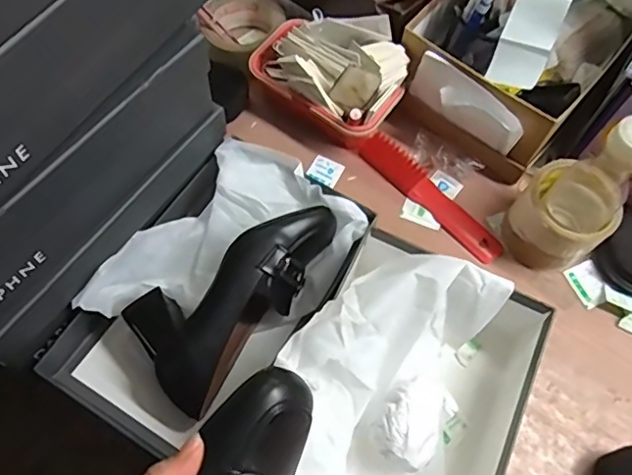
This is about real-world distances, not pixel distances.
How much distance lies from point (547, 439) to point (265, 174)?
0.37 m

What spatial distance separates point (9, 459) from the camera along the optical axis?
42.22 inches

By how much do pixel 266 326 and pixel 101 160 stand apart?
218 millimetres

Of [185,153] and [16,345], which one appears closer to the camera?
[16,345]

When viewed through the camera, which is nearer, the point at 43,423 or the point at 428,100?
the point at 428,100

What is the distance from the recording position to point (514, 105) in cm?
55.9

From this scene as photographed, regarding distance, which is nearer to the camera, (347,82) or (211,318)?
(211,318)

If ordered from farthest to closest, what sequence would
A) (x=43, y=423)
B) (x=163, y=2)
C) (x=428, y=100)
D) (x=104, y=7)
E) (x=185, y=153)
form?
(x=43, y=423) → (x=428, y=100) → (x=185, y=153) → (x=163, y=2) → (x=104, y=7)

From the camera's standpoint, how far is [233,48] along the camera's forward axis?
0.67 metres

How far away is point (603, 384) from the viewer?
54.5cm

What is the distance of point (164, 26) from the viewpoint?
17.33 inches

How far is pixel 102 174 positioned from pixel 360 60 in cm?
28.6

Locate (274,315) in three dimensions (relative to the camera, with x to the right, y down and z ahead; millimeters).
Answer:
(-40, 77, 549)

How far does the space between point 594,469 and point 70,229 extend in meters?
0.51

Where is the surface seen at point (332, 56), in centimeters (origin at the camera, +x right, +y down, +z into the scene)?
(1.8, -19.3, 60.0)

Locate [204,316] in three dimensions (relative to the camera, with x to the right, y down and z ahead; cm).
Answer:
(-10.0, 7.0, 49.8)

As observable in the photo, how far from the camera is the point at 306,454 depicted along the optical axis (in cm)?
40.4

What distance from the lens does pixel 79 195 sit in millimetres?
448

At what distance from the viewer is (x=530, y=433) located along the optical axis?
524mm

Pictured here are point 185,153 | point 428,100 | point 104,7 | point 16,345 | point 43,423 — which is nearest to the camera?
point 104,7

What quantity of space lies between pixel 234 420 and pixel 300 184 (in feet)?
1.01

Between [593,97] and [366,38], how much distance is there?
24.1 centimetres

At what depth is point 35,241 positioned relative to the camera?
434 millimetres
